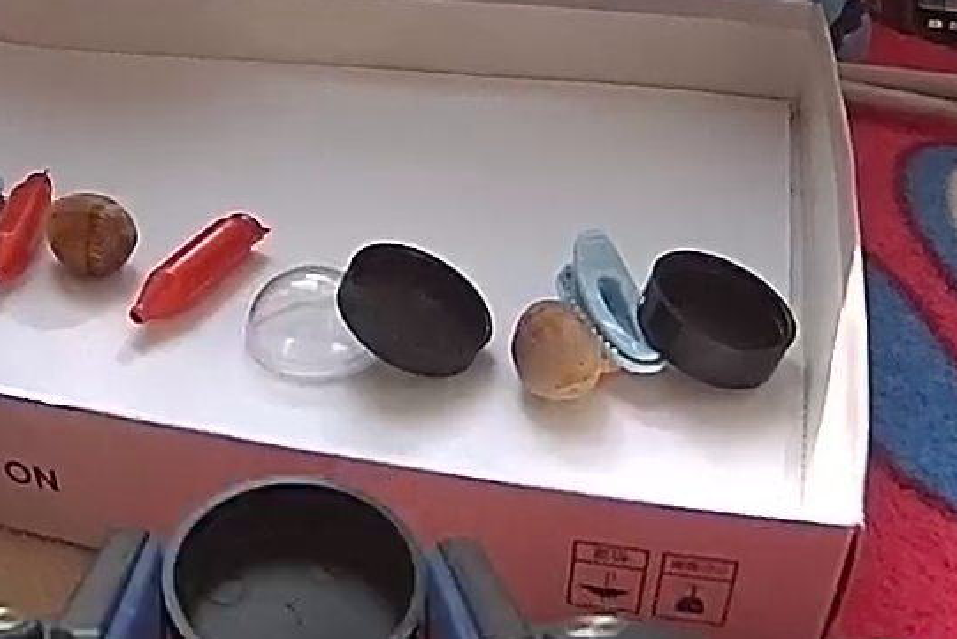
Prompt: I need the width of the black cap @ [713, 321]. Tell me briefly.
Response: About 3.3 centimetres across.

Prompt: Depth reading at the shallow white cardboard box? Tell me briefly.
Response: Somewhere near 38.0 centimetres.

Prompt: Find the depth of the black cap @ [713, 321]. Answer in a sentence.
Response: I'd say 26.7 centimetres.

